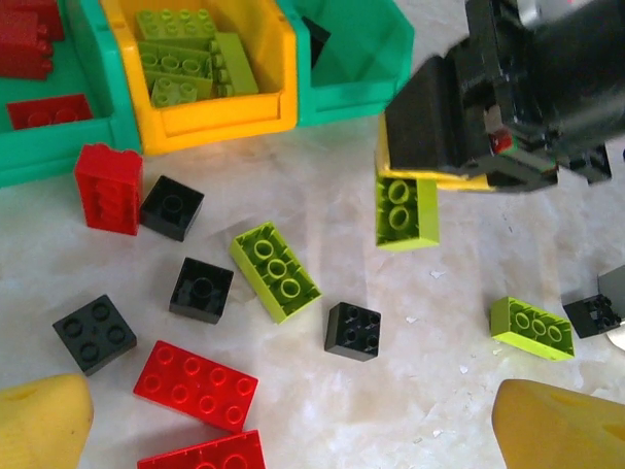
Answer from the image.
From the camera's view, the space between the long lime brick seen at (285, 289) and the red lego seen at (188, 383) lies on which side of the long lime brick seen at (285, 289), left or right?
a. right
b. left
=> b.
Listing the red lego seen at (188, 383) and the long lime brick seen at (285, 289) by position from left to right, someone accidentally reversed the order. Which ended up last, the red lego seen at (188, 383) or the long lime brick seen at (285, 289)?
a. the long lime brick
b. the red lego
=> b.
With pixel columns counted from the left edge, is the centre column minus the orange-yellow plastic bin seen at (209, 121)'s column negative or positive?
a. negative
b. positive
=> b.
